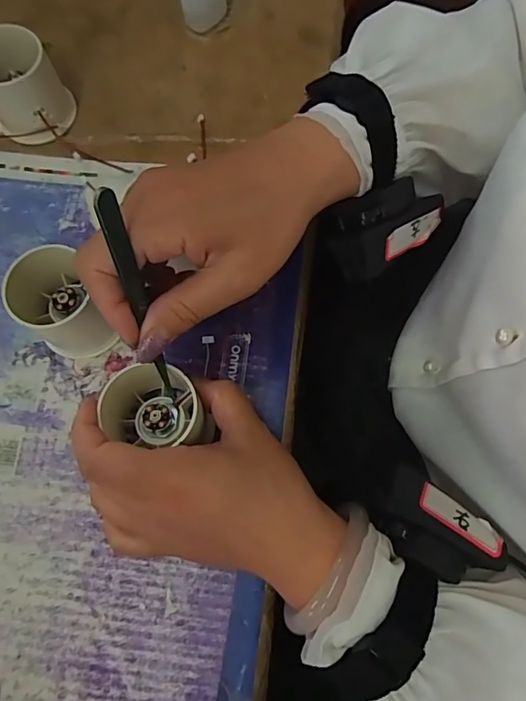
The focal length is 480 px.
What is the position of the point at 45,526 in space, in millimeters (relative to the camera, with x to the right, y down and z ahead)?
(-126, 103, 282)

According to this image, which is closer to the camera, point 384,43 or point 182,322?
point 182,322

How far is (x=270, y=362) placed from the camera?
0.990ft

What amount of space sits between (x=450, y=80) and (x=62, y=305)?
9.98 inches

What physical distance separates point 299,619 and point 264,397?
12.3cm

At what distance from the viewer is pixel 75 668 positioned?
258 millimetres

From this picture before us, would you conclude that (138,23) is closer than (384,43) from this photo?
No

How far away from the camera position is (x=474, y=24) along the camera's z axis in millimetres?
271

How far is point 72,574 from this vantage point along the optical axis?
27.3 cm

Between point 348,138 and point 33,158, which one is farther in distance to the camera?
point 33,158

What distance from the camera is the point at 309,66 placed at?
36.6 centimetres

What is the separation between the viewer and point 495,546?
0.781 ft

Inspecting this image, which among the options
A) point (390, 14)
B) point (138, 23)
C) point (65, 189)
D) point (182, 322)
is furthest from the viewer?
point (138, 23)

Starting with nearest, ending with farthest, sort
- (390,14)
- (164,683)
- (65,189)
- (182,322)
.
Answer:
(182,322) → (164,683) → (390,14) → (65,189)

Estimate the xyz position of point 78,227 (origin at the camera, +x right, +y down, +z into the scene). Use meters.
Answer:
(-0.127, -0.084, 0.338)

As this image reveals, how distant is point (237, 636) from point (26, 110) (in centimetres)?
36.0

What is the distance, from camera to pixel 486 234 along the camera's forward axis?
9.06 inches

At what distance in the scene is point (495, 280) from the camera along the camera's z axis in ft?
0.737

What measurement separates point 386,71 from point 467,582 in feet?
0.894

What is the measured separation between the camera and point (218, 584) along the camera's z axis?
266 millimetres

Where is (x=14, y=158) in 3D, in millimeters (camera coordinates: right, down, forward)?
(-179, -138, 356)

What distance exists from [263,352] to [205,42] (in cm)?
25.6

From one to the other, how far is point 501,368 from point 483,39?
0.613ft
